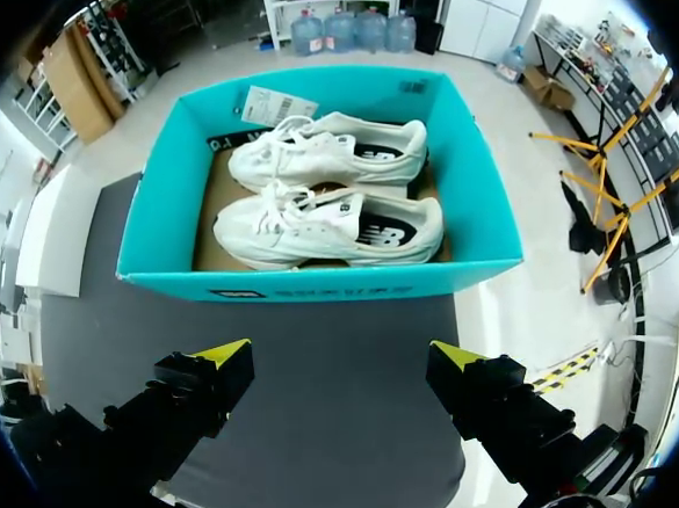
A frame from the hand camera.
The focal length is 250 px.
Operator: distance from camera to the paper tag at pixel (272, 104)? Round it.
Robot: 0.32 metres
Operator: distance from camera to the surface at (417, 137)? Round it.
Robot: 0.26 metres
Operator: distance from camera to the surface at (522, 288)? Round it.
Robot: 1.05 metres
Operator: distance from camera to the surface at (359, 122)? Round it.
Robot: 0.29 metres
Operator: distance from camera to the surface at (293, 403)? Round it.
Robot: 0.28 metres
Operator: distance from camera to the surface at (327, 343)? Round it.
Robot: 0.31 metres
